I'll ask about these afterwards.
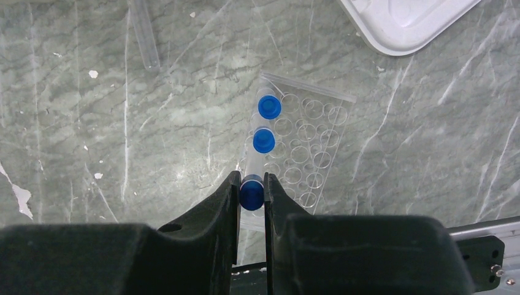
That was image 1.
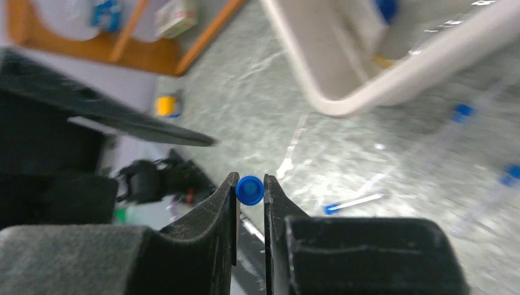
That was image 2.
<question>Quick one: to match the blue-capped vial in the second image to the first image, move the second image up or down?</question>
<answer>up</answer>
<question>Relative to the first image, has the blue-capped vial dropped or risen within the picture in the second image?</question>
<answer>dropped</answer>
